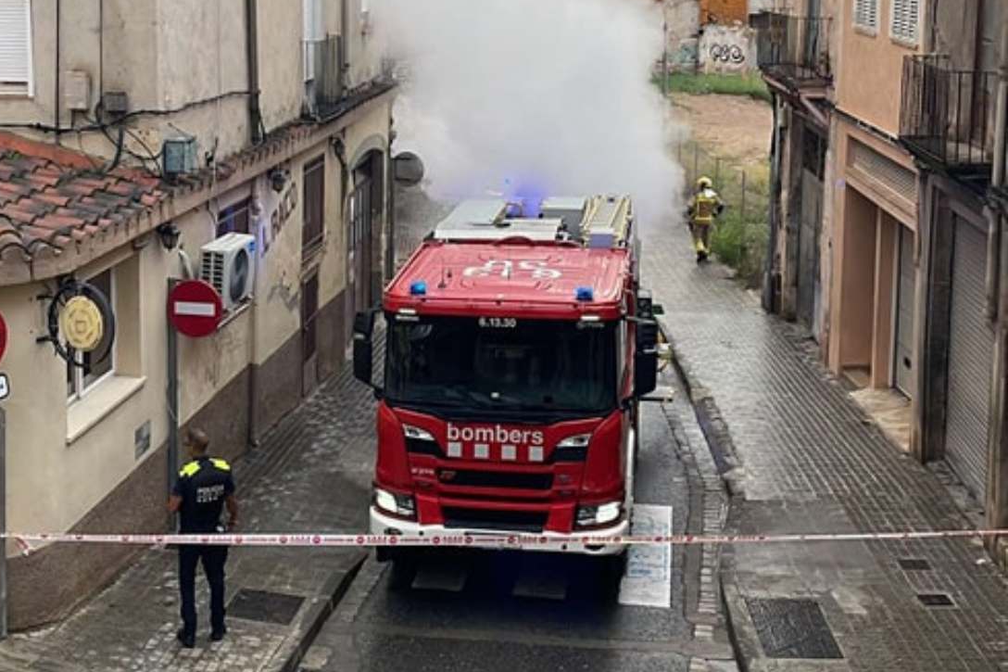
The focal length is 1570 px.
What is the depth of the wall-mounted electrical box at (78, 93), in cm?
1346.1
